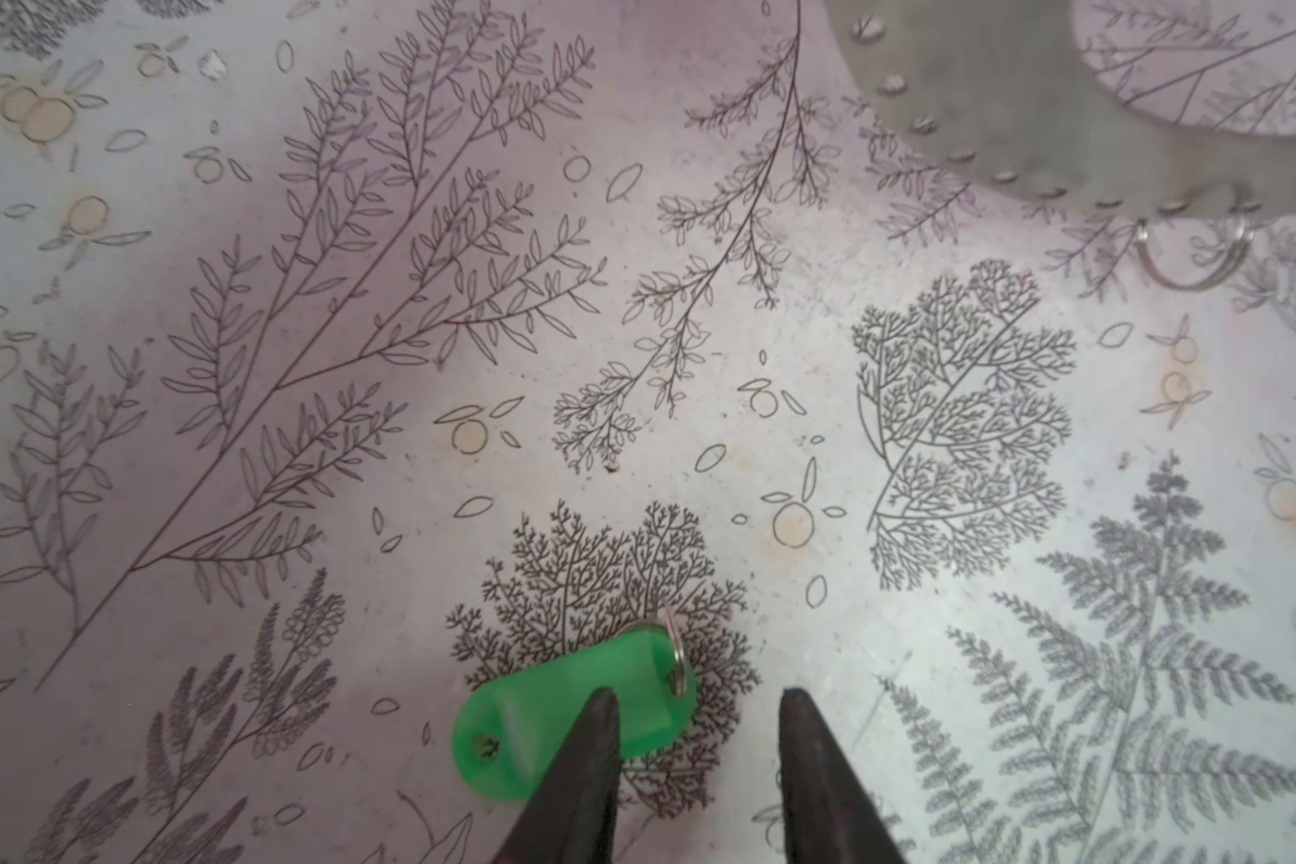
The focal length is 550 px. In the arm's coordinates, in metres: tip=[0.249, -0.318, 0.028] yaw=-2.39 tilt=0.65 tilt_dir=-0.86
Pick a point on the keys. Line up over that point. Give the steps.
Keys: at (527, 718)
Where the gripper would land: (695, 696)
Offset right in the picture ≈ -0.031 m
Offset up in the picture ≈ -0.001 m
Picture right, in the arm's axes = (cos(yaw), sin(yaw)) = (cos(-2.39), sin(-2.39)) = (-0.731, -0.683)
Picture up, in the arm's axes = (-sin(yaw), cos(yaw)) = (0.683, -0.731)
Move = offset right × picture right + offset up × picture up = -0.031 × (-0.731, -0.683) + (-0.001) × (0.683, -0.731) = (0.022, 0.022) m
New position = tip + move = (0.249, -0.318) + (0.022, 0.022) = (0.271, -0.296) m
Distance to move = √(0.022² + 0.022²) = 0.031 m
Lined up before moving (within 0.02 m)? 0.031 ≥ 0.02, so no
